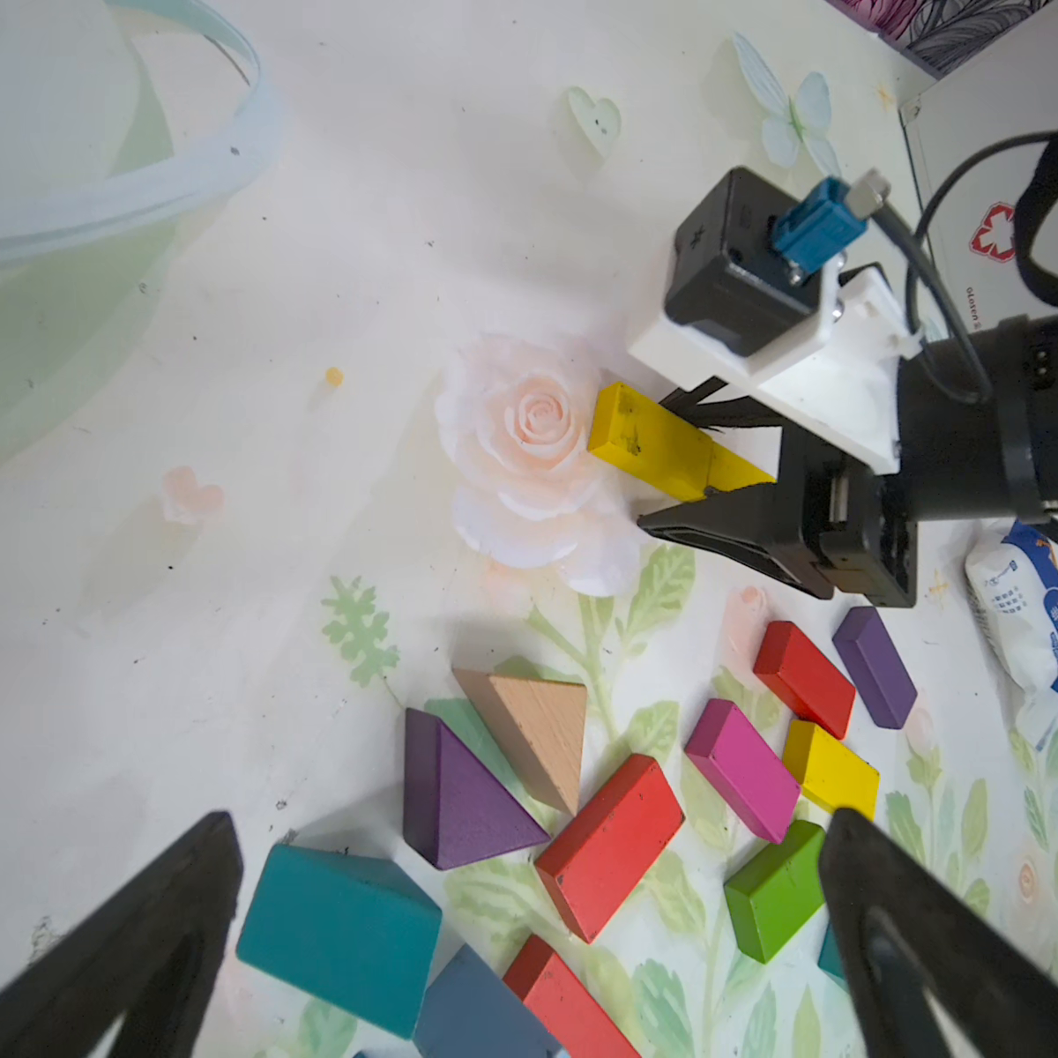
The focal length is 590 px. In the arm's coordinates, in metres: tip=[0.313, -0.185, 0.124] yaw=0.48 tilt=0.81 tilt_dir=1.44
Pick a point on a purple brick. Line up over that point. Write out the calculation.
Purple brick: at (875, 666)
Spot straight below the gripper: (353, 729)
Gap right in the picture ≈ 0.290 m
Gap up in the picture ≈ 0.008 m
Picture right, in the arm's axes = (cos(yaw), sin(yaw)) = (cos(0.48), sin(0.48)) = (0.887, 0.462)
Picture up, in the arm's axes = (-sin(yaw), cos(yaw)) = (-0.462, 0.887)
Move = gap right × picture right + gap up × picture up = 0.290 × (0.887, 0.462) + 0.008 × (-0.462, 0.887) = (0.254, 0.141) m
New position = tip + move = (0.313, -0.185) + (0.254, 0.141) = (0.567, -0.044) m
Distance to move = √(0.254² + 0.141²) = 0.291 m
Lined up already (within 0.02 m)? 0.291 ≥ 0.02, so no
